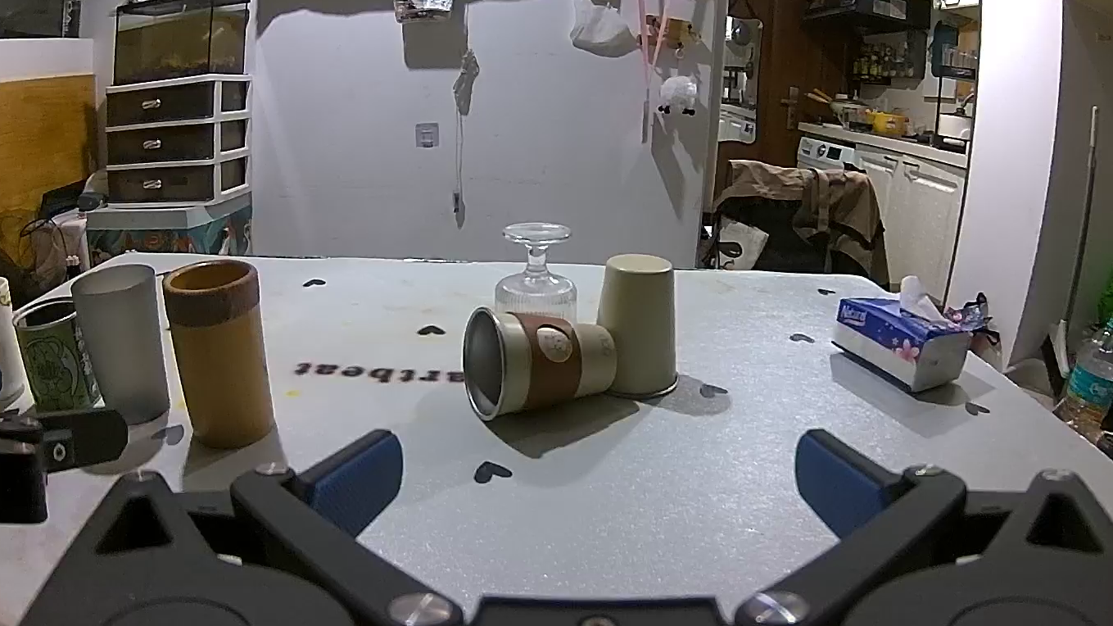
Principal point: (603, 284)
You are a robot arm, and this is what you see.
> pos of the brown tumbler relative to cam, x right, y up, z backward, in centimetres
(-24.8, -2.2, -33.2)
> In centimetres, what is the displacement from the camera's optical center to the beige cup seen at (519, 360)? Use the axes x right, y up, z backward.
(-5.8, -5.1, -41.3)
